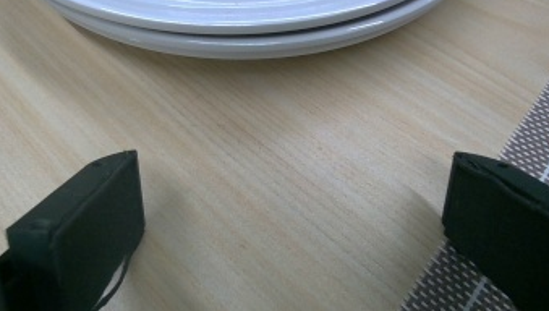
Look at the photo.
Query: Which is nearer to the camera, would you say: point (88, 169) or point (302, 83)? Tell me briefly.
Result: Of point (88, 169) and point (302, 83), nearest the camera position is point (88, 169).
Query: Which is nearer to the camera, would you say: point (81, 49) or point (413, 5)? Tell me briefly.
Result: Of point (81, 49) and point (413, 5), nearest the camera position is point (413, 5).
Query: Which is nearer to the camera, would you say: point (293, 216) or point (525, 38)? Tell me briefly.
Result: Of point (293, 216) and point (525, 38), nearest the camera position is point (293, 216).
